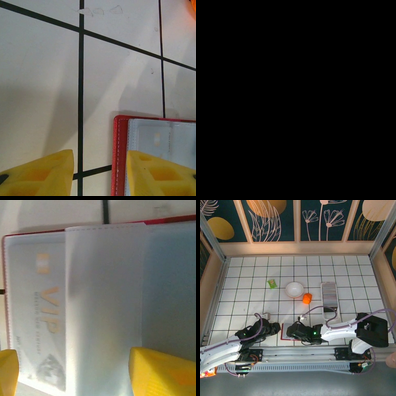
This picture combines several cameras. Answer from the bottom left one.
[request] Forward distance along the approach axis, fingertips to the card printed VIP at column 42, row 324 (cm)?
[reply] about 2.8 cm
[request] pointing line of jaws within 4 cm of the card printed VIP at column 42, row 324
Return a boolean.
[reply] true
